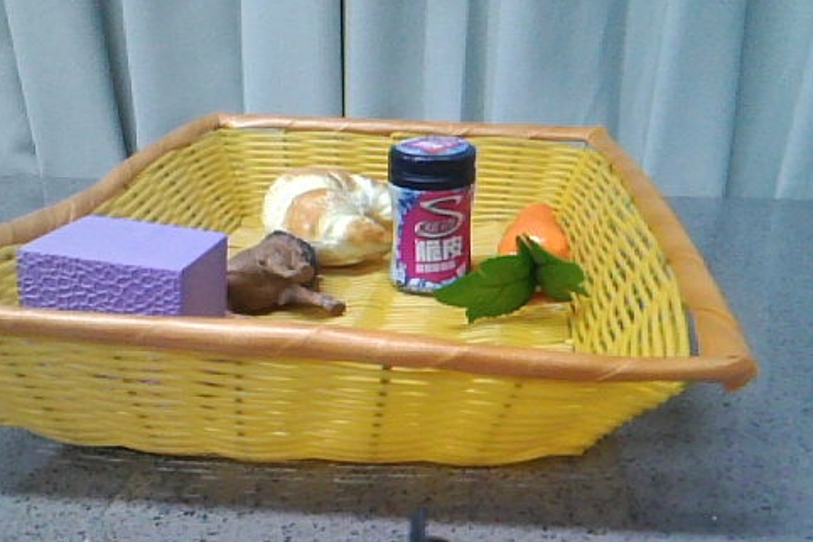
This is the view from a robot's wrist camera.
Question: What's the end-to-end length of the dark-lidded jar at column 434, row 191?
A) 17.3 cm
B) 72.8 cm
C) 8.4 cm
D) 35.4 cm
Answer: C)

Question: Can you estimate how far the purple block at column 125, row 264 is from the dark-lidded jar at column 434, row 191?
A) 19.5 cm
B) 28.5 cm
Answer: A)

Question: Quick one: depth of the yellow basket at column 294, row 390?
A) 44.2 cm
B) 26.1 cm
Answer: B)

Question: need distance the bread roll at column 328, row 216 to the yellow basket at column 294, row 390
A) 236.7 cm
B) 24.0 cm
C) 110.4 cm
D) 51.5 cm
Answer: B)

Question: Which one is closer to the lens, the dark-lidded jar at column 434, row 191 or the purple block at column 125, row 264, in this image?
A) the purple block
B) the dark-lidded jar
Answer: A)

